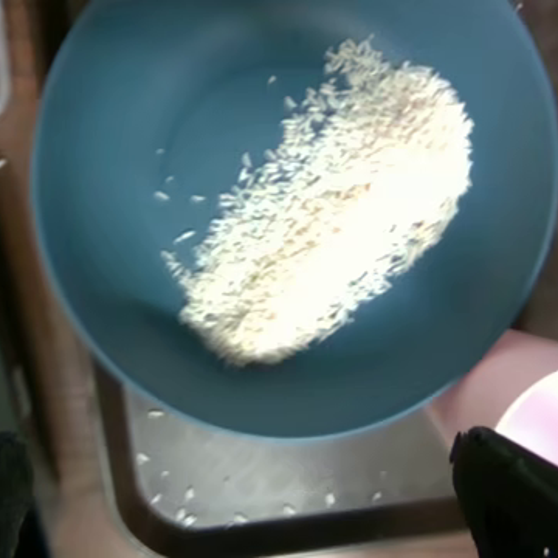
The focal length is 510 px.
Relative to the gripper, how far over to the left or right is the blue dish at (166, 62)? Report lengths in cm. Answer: 2.8 centimeters to the left
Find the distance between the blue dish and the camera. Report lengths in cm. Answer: 20.2 centimeters
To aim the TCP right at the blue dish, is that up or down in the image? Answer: up
